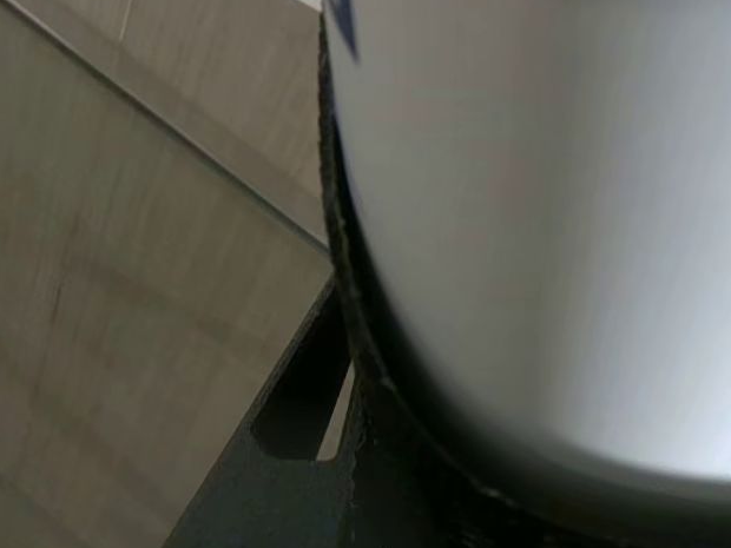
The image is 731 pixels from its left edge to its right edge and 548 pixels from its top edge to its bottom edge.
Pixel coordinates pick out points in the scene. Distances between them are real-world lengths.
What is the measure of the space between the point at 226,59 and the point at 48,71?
196 millimetres

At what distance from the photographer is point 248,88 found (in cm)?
68.5

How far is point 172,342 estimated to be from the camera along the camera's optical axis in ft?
2.823

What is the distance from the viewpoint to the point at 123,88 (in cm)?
72.7

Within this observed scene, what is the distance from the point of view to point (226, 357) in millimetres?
831

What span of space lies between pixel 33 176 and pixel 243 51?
1.021ft

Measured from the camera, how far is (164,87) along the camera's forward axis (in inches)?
28.65

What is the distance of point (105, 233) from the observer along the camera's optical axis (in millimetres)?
834

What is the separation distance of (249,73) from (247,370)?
0.311 meters

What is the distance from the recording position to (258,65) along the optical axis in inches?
26.34

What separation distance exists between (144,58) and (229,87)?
9.1cm

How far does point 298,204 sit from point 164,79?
0.558 feet

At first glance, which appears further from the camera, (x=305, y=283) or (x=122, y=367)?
(x=122, y=367)

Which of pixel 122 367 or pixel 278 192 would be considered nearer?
pixel 278 192

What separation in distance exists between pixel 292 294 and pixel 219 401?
0.196 metres

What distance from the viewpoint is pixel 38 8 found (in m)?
0.741

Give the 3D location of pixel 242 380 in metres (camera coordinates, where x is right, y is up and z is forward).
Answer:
(-0.129, -0.113, 0.833)

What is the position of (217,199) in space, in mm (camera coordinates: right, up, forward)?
(-135, 69, 734)

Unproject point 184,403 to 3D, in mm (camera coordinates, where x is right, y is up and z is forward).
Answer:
(-204, -148, 902)

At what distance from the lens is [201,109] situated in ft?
2.357
